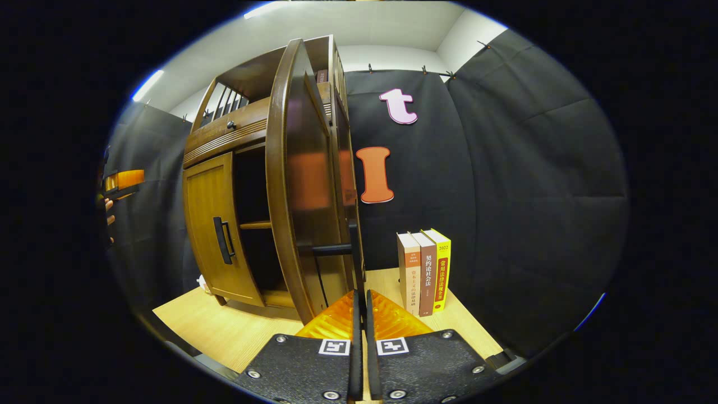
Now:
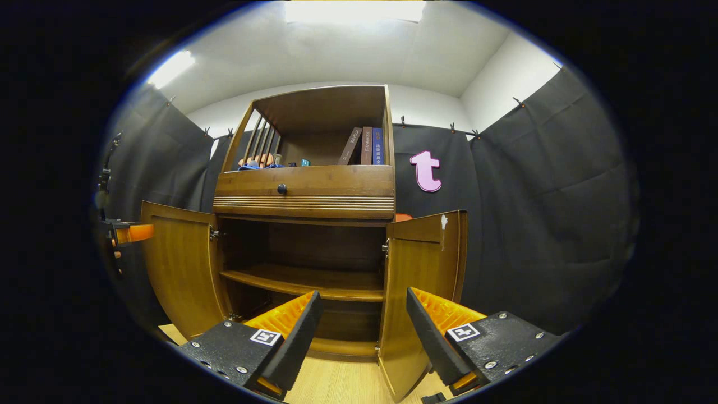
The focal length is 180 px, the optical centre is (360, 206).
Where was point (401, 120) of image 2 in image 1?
[369, 67]
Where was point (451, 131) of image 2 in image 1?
[422, 72]
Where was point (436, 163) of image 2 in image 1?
[409, 98]
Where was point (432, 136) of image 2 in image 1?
[403, 77]
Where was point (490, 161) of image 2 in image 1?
[468, 95]
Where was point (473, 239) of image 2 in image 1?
[464, 172]
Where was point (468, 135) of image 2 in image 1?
[442, 76]
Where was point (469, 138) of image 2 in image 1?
[444, 78]
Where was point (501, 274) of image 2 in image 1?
[503, 209]
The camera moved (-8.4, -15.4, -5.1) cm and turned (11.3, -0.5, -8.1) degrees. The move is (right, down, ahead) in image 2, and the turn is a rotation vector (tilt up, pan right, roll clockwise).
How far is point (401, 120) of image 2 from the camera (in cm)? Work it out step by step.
Match in image 1: (369, 67)
Lens distortion: too large to triangulate
Depth by eye ≈ 101.4 cm
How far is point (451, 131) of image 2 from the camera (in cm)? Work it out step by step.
Match in image 1: (422, 72)
Lens distortion: too large to triangulate
Depth by eye ≈ 97.7 cm
